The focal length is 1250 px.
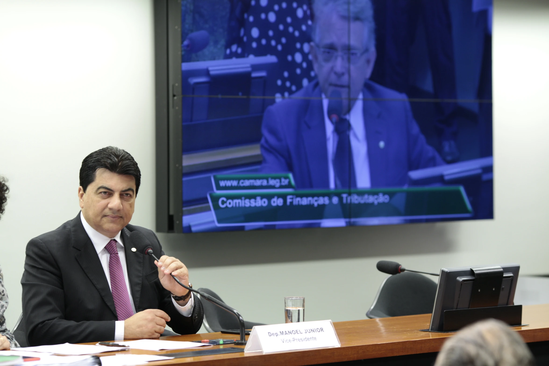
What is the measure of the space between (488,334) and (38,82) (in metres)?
6.67

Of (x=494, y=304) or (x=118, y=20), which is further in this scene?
(x=118, y=20)

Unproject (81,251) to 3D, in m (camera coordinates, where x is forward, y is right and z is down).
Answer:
(5.04, -0.78, 0.28)

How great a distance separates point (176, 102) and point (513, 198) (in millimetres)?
3991

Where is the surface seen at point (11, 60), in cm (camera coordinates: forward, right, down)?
(772, -163, -76)

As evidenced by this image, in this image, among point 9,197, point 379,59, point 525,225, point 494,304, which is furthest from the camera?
point 525,225

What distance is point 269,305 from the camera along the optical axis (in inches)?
359

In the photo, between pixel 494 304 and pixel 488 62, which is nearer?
pixel 494 304

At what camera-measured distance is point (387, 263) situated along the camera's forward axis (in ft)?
18.2

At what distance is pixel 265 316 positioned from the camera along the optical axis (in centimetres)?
909

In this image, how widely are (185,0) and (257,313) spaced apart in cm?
242

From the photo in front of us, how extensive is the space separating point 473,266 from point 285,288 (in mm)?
4336

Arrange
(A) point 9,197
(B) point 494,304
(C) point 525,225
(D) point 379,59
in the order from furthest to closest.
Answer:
1. (C) point 525,225
2. (D) point 379,59
3. (A) point 9,197
4. (B) point 494,304

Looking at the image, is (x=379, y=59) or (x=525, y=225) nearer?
(x=379, y=59)

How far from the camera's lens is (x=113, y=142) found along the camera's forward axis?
325 inches

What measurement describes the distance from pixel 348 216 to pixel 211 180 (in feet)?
4.01

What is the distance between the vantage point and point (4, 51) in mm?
7684

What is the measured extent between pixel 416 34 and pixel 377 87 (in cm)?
58

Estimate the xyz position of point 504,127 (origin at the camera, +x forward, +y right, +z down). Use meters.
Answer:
(10.75, 1.98, -0.48)

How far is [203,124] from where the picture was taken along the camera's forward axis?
318 inches

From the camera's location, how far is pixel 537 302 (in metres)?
9.81

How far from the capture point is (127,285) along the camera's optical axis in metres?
5.22

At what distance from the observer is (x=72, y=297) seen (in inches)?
194
